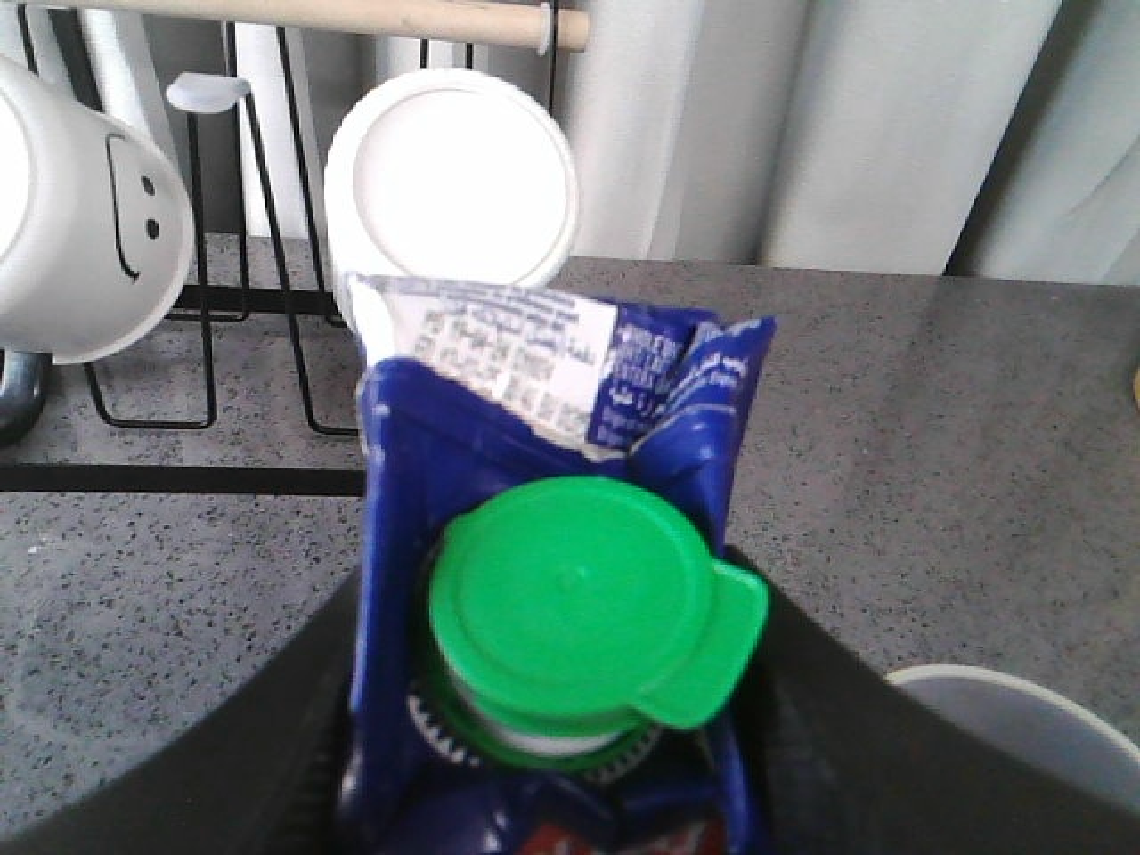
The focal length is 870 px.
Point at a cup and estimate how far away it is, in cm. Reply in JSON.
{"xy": [97, 223], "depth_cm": 25.5}
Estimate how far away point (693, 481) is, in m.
0.094
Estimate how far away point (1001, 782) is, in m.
0.067
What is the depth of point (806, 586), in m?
0.343
